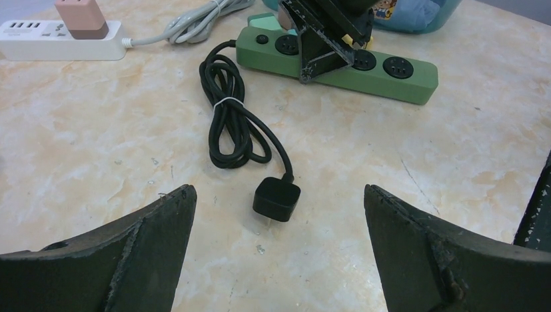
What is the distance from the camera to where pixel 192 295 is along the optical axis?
228mm

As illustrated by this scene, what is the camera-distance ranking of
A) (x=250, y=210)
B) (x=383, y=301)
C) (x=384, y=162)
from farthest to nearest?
(x=384, y=162) → (x=250, y=210) → (x=383, y=301)

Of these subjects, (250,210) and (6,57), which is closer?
(250,210)

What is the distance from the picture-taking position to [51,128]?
1.070ft

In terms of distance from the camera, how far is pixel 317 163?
303 millimetres

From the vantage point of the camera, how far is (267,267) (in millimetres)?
242

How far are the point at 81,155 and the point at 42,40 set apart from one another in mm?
191

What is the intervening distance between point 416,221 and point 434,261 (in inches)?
0.66

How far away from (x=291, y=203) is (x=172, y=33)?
0.981ft

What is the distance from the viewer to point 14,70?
0.38m

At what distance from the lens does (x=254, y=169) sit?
29.8cm

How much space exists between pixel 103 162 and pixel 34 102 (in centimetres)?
14.4

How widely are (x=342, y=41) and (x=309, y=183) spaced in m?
0.15

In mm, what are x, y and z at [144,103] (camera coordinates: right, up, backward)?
(-160, 64, -351)

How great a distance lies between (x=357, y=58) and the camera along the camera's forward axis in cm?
36.0

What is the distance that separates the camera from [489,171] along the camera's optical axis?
300 mm

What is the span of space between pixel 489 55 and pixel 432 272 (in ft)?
1.55

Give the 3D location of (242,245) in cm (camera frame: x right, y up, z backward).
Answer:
(-2.8, -7.8, -25.2)

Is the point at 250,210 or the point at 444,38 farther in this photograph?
the point at 444,38

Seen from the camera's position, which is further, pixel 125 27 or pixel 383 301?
pixel 125 27

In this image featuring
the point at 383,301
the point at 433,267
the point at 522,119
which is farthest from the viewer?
the point at 522,119

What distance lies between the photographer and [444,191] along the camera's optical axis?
28.6 centimetres

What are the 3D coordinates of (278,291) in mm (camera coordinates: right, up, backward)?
(2, -108, -231)
